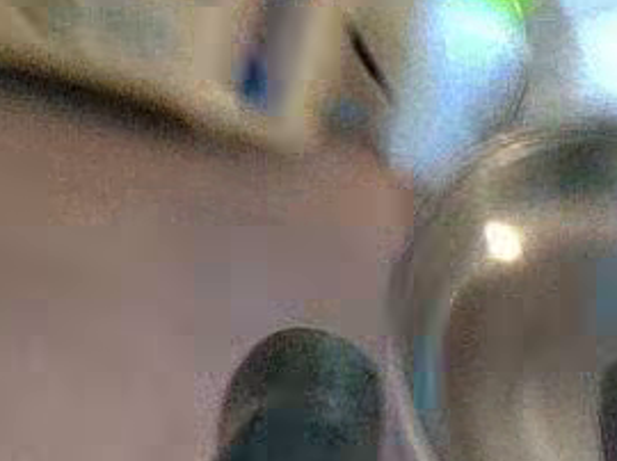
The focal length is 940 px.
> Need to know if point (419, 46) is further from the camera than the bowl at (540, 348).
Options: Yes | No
Yes
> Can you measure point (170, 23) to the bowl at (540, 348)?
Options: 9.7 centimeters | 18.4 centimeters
18.4 centimeters
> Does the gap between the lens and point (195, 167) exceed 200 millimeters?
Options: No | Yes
Yes
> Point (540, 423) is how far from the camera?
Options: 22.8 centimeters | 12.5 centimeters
22.8 centimeters
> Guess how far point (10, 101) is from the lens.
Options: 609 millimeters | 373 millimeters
373 millimeters
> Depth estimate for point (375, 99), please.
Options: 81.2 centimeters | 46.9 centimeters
46.9 centimeters
